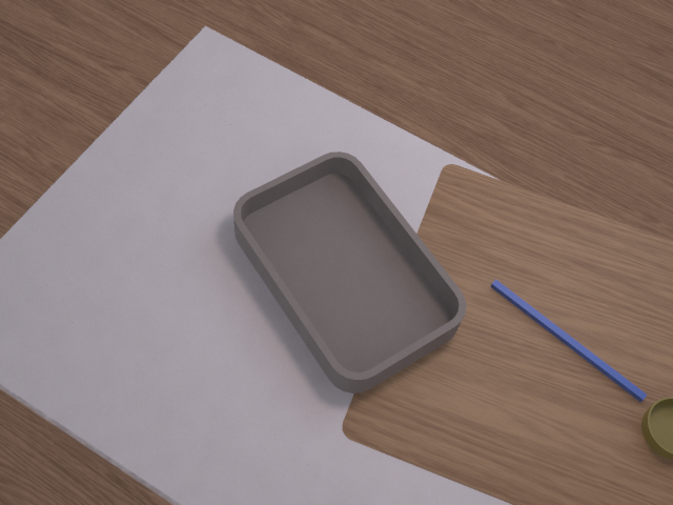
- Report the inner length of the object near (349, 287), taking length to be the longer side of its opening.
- 274 mm
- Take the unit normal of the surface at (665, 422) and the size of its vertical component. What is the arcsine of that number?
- 90°
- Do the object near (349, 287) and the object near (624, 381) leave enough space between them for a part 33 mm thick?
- Yep
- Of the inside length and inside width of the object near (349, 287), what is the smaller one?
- 171 mm
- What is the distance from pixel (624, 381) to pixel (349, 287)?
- 357 mm
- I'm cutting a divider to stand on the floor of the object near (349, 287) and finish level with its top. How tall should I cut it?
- 38 mm
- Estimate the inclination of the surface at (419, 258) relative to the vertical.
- 2°
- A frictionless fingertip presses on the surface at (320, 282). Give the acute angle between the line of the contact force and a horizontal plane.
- 90°
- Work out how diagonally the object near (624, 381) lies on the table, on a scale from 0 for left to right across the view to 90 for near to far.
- 41°
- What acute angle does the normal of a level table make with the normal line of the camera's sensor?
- 29°
